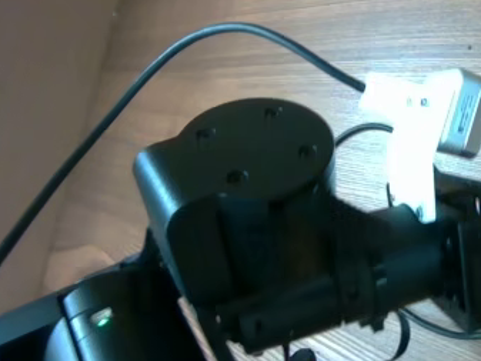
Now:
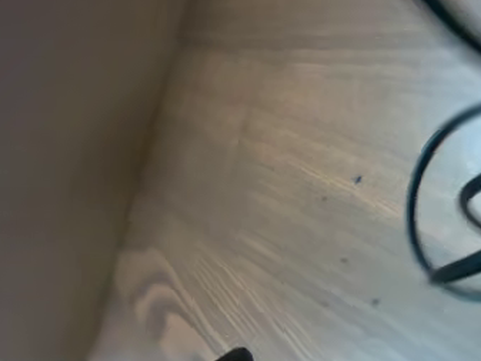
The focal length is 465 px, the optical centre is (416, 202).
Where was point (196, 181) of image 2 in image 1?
[128, 181]
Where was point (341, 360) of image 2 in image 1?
hidden
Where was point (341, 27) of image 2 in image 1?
[248, 50]
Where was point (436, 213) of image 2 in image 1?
hidden
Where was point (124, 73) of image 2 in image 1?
[53, 94]
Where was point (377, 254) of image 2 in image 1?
hidden
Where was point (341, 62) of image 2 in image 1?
[249, 75]
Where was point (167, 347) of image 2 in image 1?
hidden
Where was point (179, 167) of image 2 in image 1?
[110, 172]
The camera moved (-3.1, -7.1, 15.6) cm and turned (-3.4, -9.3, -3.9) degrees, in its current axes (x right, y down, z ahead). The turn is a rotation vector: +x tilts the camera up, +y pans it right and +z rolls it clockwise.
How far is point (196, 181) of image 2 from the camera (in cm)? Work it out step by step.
Same point in image 1: (128, 181)
Lens distortion: small
Corrected for the turn = (128, 181) rotated by (3.4, 9.3, 3.9) degrees = (225, 140)
Parallax in y = 140 - 181 = -41 px
Pixels from centre = 140 - 202 = -62 px
Depth = (focal length * move down - pixels from centre * move ahead) / parallax = (465 * (-7.1) - (-62) * 15.6) / (-41) = (-3301.5 - (-967.2)) / (-41) = -2334.3 / (-41) = 56.9 cm
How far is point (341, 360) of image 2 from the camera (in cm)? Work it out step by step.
Same point in image 1: hidden, so can't triangulate
Depth ≈ 37.0 cm
